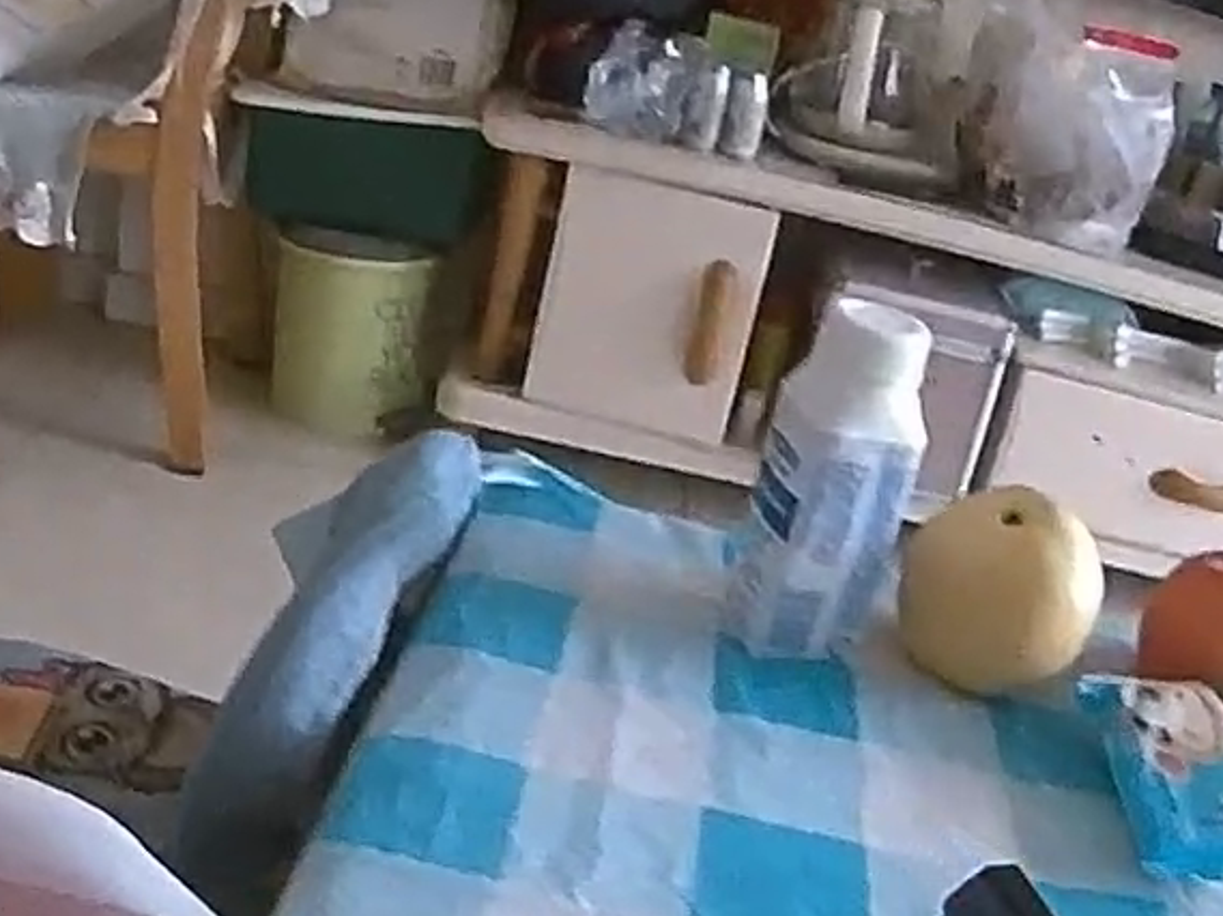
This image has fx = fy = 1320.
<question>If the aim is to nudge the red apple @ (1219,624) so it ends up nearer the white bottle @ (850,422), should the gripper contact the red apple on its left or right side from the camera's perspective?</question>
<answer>right</answer>
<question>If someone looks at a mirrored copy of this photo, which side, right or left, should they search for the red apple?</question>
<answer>left</answer>
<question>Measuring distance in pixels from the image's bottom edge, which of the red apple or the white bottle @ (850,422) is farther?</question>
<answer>the white bottle</answer>
